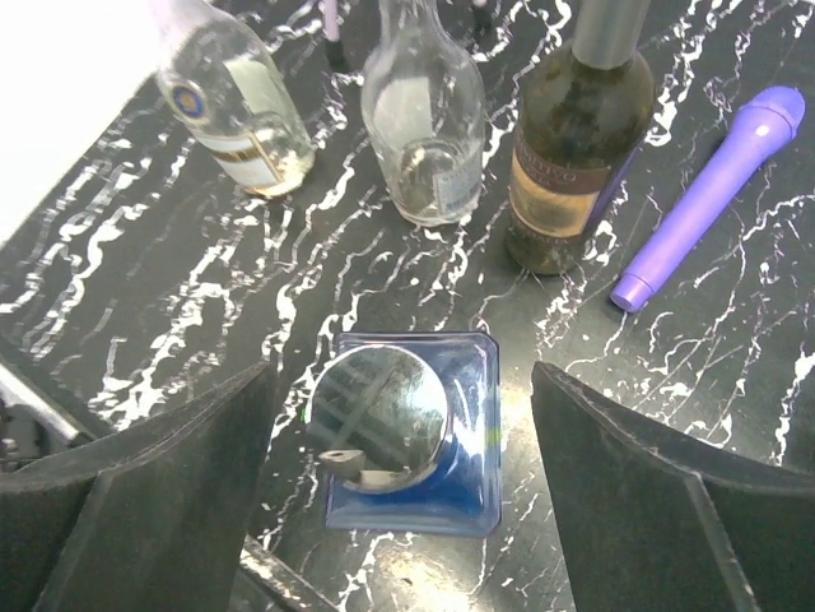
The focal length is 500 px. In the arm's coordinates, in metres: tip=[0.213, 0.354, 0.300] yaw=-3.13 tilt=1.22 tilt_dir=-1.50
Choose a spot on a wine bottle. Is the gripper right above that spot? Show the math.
Wine bottle: at (590, 96)
Where the gripper would land: (461, 450)
Error right in the picture ≈ 0.084 m
Error up in the picture ≈ 0.154 m
Picture right, in the arm's axes = (cos(yaw), sin(yaw)) = (cos(-3.13), sin(-3.13)) = (-1.000, -0.012)
Picture up, in the arm's axes = (-sin(yaw), cos(yaw)) = (0.012, -1.000)
Move = error right * picture right + error up * picture up = 0.084 * (-1.000, -0.012) + 0.154 * (0.012, -1.000) = (-0.082, -0.155) m
New position = tip + move = (0.213, 0.354) + (-0.082, -0.155) = (0.131, 0.199) m
Distance to move = sqrt((-0.082)^2 + (-0.155)^2) = 0.175 m
Lined up (within 0.02 m)? 0.175 >= 0.02, so no
